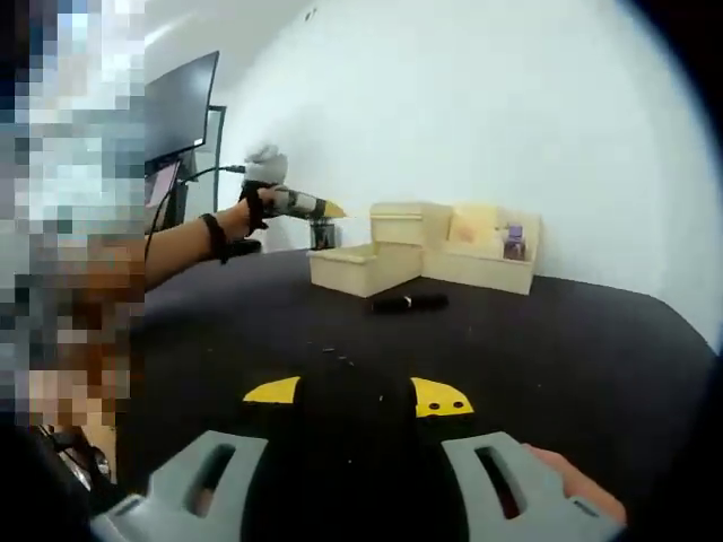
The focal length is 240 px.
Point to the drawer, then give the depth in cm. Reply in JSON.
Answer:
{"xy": [359, 269], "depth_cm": 33.4}

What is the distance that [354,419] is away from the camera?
0.115 meters

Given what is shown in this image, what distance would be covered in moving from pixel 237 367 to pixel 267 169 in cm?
28.6

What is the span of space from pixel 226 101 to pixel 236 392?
3002mm

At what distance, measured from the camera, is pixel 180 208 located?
0.974 m

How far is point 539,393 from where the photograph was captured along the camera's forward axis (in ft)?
0.364

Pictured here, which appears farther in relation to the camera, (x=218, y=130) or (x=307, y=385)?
(x=218, y=130)

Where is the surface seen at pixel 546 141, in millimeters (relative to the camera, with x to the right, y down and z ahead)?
(442, -303, 372)

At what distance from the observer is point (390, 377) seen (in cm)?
15.5

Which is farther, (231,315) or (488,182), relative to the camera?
(488,182)

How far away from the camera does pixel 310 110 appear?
0.931 m

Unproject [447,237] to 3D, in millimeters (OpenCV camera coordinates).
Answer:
(205, -74, 525)

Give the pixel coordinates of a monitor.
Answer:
[181,107]

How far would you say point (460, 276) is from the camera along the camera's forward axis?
40.3 centimetres

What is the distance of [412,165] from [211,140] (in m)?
2.467

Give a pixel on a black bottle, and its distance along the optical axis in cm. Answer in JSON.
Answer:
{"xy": [409, 302], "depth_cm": 28.6}

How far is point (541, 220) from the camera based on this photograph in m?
0.431

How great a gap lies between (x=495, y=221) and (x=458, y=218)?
0.094 m

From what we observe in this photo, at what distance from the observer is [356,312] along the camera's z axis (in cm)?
28.2

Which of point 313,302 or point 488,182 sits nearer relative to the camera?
point 313,302
